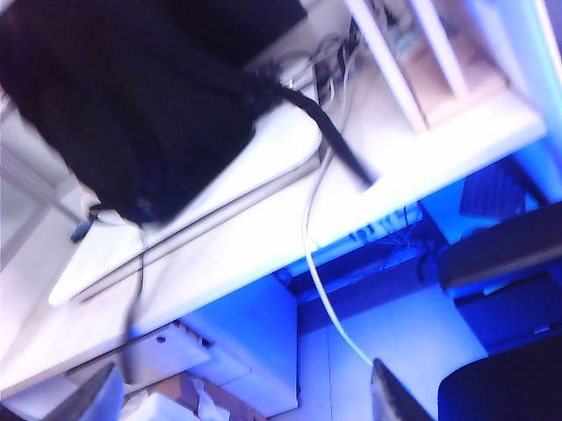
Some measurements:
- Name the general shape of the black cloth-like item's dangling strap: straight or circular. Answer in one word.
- Straight
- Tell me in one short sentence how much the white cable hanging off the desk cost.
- I can't tell what the cable cost from a photo.
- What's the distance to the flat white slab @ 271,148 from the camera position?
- 73.7 cm
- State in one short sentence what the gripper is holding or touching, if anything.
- The gripper doesn't appear to be holding anything.
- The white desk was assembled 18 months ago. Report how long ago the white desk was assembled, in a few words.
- 18 months ago
